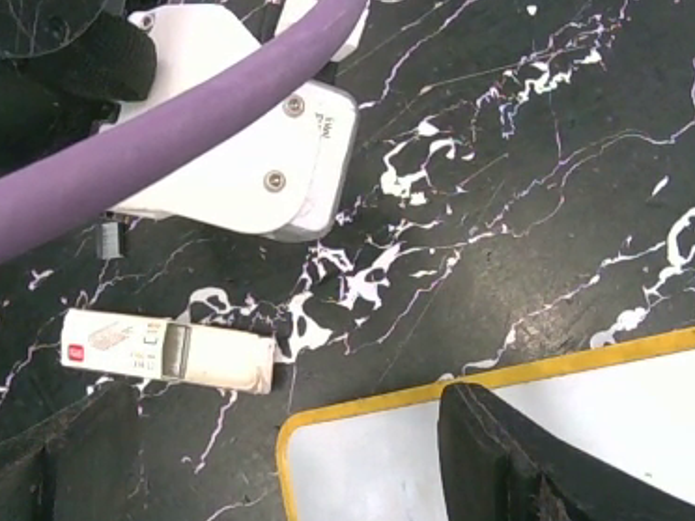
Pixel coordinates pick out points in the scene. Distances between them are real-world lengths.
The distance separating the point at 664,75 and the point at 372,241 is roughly 5.9 inches.
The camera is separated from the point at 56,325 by 15.0 inches.
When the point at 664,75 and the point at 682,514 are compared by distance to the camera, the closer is the point at 682,514.
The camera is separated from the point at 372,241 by 13.9 inches.
